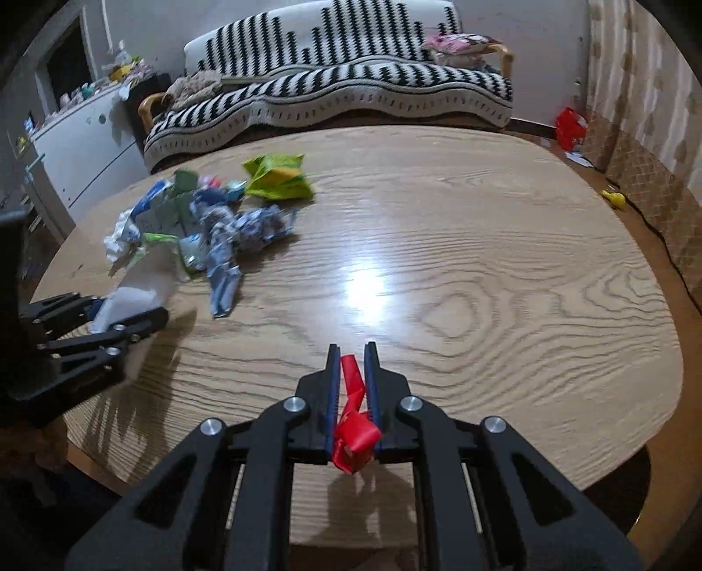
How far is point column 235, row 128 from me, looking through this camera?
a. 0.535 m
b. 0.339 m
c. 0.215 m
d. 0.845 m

d.

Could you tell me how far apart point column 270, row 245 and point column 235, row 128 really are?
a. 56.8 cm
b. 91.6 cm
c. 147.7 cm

b.

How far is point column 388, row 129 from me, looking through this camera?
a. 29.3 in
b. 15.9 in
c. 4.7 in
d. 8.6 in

b.

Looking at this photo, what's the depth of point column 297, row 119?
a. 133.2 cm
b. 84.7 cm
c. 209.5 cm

b.

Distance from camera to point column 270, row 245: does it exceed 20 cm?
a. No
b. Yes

b.

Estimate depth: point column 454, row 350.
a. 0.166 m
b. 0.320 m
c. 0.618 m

a.

